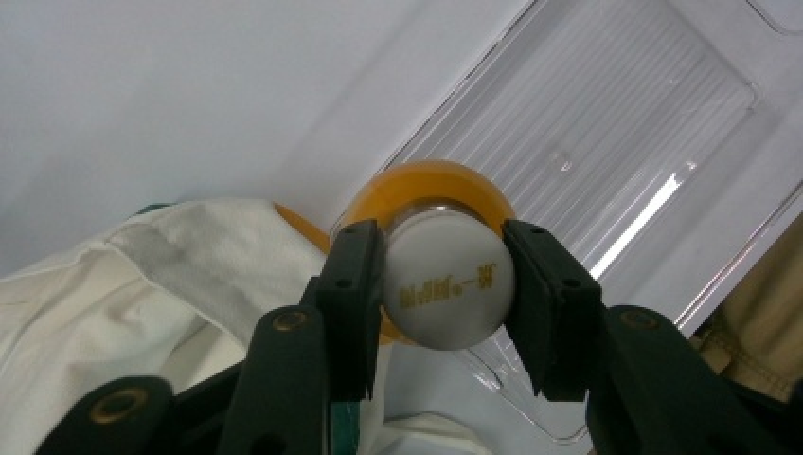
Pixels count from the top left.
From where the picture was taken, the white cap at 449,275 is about 3.5 inches away.
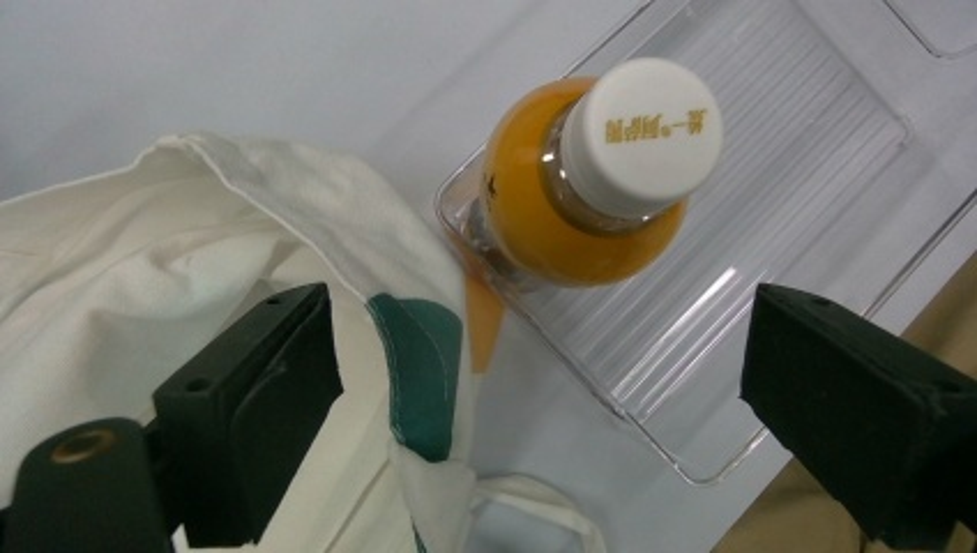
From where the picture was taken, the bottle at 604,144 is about 3.8 inches away.
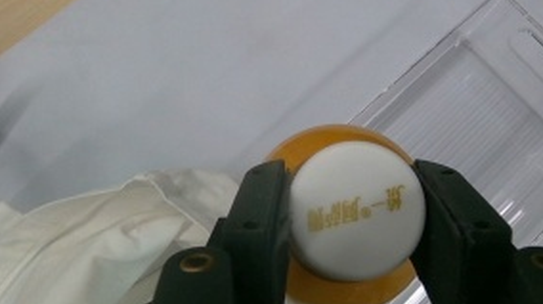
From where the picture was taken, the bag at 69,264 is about 10.7 inches away.
